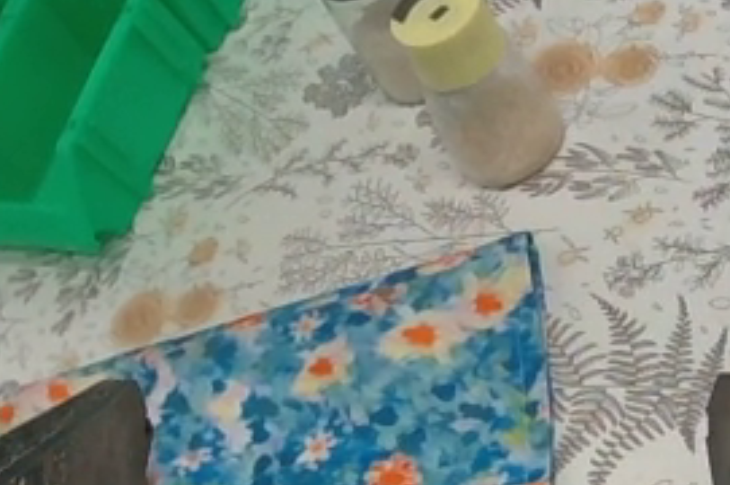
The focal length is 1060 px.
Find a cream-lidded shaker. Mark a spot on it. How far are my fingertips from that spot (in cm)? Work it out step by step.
Where the fingertips would meet: at (424, 404), depth ≈ 14.9 cm
Cream-lidded shaker: at (491, 106), depth ≈ 52.8 cm
Ahead = object depth − fingertip depth = 52.8 − 14.9 = 37.9 cm
Right of the fingertips ≈ 3.0 cm
Down from the fingertips ≈ -9.9 cm
Straight-line distance = √(ahead² + right² + down²) = √(37.9² + 3.0² + (-9.9)²) = 39.3 cm
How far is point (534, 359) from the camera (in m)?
0.50
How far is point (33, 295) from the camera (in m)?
0.69
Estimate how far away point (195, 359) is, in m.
0.57
